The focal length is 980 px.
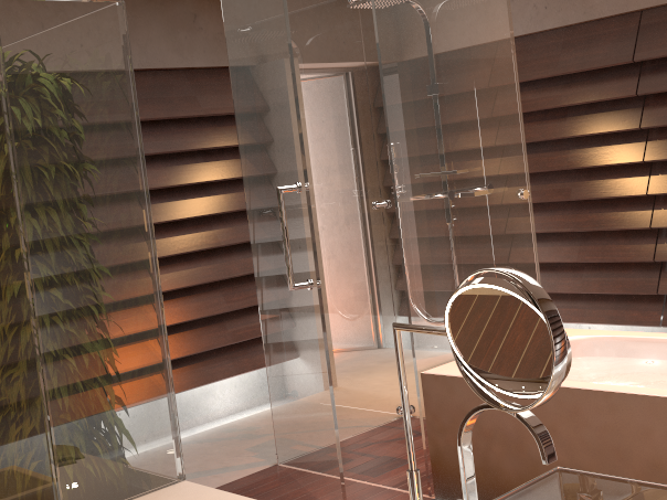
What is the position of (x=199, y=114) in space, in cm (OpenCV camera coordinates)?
(-76, -77, 551)

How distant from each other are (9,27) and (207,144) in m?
3.44

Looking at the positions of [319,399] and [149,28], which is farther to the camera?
[149,28]

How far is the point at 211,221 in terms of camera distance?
5664 mm

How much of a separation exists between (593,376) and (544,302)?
280cm

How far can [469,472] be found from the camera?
157 cm

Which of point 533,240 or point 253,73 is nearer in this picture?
point 253,73

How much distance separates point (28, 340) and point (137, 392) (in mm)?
304

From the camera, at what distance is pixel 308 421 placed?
3994 millimetres

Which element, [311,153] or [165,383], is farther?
[311,153]

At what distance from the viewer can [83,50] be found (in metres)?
2.26

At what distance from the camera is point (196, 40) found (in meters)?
5.60

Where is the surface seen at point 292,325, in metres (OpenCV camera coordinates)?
(-0.17, 0.31, 4.02)

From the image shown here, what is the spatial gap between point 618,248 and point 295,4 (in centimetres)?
252

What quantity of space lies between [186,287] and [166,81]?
1183 mm

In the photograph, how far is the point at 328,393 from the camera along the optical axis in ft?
12.2

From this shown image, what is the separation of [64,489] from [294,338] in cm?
188

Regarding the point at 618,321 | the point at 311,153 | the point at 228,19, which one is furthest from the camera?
the point at 618,321

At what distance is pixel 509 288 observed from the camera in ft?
3.99

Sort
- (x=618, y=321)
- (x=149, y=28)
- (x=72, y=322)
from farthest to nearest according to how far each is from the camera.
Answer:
(x=618, y=321) > (x=149, y=28) > (x=72, y=322)

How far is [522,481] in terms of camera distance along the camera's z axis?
11.8 ft

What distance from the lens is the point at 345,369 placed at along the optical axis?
4.86 meters

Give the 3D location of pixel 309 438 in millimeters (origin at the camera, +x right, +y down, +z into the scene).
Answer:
(-99, 767, 4016)
